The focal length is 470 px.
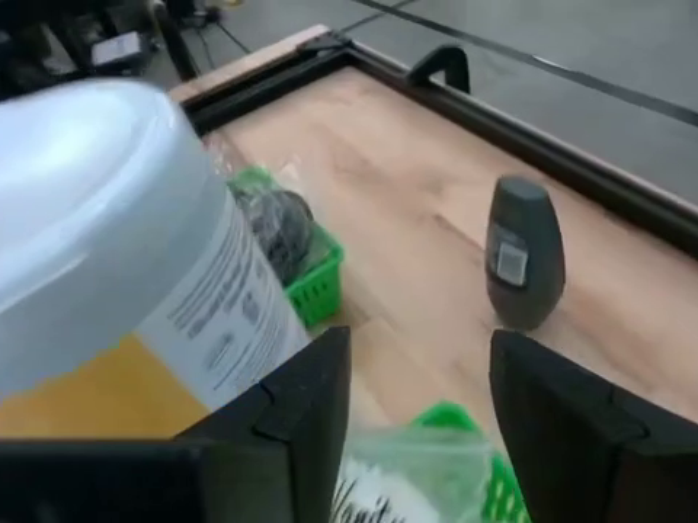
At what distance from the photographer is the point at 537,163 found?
1.310 feet

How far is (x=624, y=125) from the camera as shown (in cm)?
181.3

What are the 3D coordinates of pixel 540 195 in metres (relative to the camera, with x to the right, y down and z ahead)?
(0.094, -0.033, 0.227)

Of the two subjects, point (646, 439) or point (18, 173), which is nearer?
point (646, 439)

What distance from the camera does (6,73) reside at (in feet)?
1.50

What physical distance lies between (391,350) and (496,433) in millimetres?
85

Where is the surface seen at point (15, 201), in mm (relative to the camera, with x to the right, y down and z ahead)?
(-78, -14, 114)

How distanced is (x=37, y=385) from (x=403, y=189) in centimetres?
34.8

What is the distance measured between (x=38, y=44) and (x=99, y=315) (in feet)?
1.84

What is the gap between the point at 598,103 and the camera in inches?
76.66

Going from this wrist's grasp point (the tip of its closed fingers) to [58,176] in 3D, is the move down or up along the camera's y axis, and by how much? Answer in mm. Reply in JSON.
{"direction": "up", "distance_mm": 40}

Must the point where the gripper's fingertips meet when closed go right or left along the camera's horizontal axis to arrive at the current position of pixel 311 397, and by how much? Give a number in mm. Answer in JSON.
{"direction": "left", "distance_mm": 22}

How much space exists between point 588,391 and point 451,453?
13.4 cm

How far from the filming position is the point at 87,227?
105 millimetres

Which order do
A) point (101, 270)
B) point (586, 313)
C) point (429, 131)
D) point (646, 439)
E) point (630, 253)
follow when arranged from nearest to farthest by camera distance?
point (646, 439)
point (101, 270)
point (586, 313)
point (630, 253)
point (429, 131)

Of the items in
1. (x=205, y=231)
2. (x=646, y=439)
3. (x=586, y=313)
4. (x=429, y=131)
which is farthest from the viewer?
(x=429, y=131)

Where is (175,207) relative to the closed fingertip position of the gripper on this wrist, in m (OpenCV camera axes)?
(-0.061, -0.033, 0.014)

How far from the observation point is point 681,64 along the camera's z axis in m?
2.01

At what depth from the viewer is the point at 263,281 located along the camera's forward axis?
168mm

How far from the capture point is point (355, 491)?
0.17 meters

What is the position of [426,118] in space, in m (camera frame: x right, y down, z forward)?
(0.084, -0.152, 0.498)

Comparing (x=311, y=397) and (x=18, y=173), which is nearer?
(x=311, y=397)

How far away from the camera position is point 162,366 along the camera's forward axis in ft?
0.42

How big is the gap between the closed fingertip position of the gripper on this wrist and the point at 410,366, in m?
0.20

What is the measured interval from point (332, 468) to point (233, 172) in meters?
0.46

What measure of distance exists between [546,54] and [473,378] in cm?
251.4

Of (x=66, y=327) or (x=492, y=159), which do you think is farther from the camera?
(x=492, y=159)
